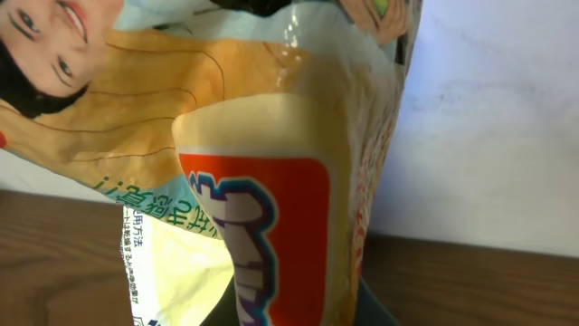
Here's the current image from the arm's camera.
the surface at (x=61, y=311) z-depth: 9.7 in.
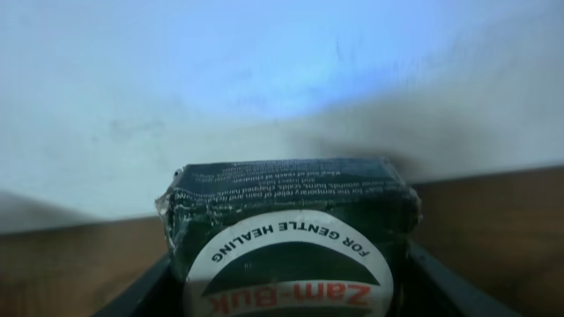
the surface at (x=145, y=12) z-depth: 6.3 in.
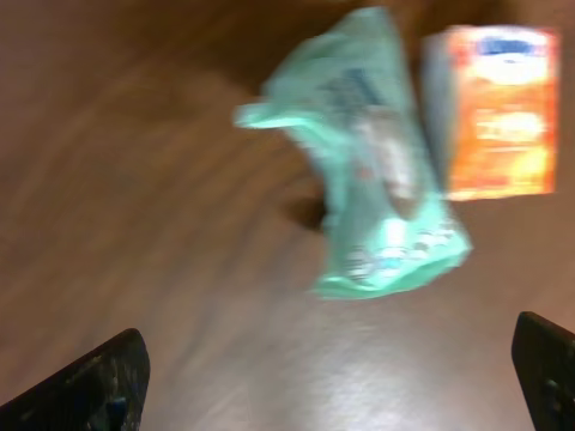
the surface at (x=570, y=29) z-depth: 7.1 in.
